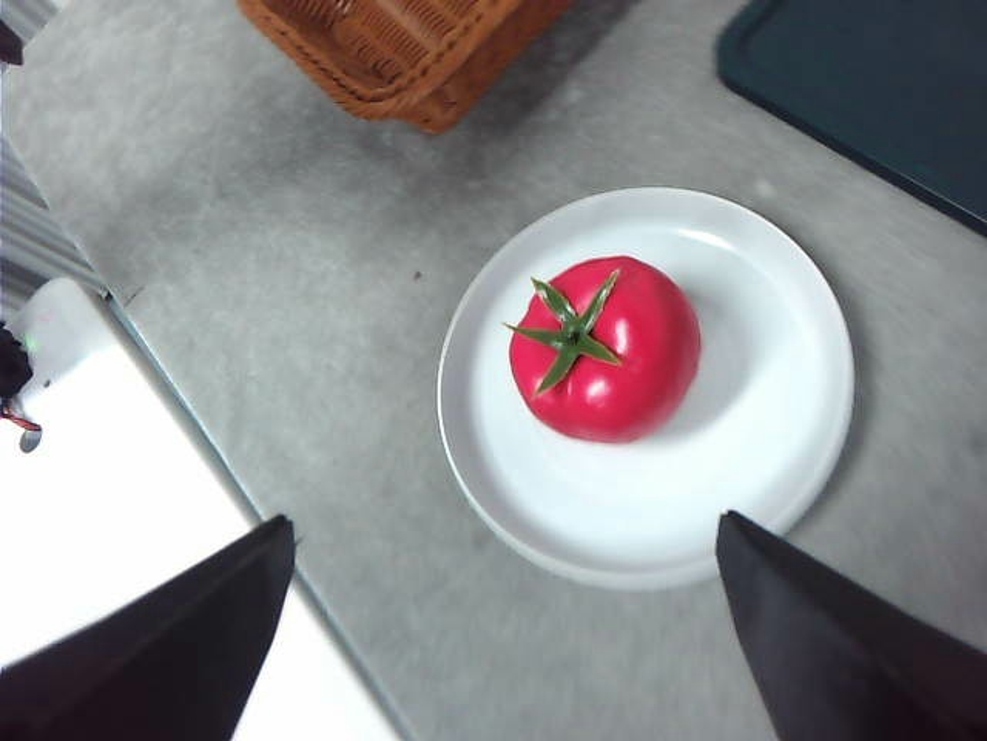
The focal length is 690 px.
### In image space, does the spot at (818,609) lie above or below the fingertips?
below

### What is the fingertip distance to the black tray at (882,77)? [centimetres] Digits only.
32.3

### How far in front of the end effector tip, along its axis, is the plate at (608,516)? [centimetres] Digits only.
16.2

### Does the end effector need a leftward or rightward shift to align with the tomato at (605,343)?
right

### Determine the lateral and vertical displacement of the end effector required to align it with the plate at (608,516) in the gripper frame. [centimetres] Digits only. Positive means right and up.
[4.5, -10.3]

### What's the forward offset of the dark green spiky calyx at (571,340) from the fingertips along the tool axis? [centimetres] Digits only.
17.1

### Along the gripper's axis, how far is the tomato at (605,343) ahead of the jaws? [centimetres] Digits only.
16.6

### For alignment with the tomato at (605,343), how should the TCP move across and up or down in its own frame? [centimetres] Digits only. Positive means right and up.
[4.0, -2.2]

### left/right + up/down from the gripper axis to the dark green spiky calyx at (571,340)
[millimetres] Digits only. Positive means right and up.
[27, -22]

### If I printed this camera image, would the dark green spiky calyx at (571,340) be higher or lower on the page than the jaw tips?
higher

